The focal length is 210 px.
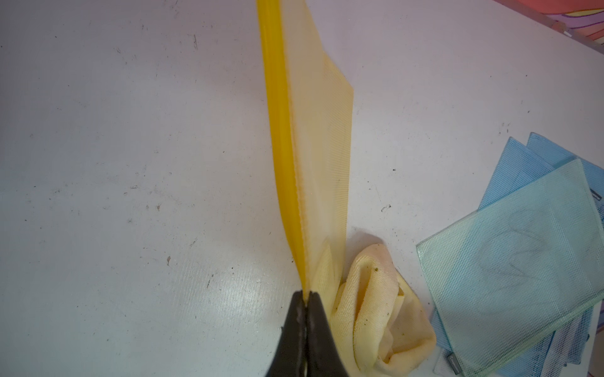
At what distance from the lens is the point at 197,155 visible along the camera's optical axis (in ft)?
0.878

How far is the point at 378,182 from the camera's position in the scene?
1.033ft

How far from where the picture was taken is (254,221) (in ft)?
0.929

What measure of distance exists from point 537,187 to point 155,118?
603 mm

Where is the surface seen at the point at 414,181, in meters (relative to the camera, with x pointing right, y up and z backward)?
(0.172, 0.007, -0.326)

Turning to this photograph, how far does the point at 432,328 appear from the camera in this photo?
1.060ft

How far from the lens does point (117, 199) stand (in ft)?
0.828

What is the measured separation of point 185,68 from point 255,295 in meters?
0.290

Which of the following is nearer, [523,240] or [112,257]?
[112,257]

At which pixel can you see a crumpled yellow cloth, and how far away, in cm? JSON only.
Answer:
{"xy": [375, 309], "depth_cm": 26.5}

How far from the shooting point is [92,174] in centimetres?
24.7

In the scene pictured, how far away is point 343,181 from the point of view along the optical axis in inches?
11.97

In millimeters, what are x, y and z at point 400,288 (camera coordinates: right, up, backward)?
(145, -143, -313)

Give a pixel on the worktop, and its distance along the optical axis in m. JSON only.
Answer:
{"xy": [130, 163], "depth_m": 0.254}

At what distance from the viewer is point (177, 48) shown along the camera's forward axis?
260mm

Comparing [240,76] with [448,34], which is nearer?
[240,76]

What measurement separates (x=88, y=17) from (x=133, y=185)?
18.6 centimetres

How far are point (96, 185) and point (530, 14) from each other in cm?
70.3
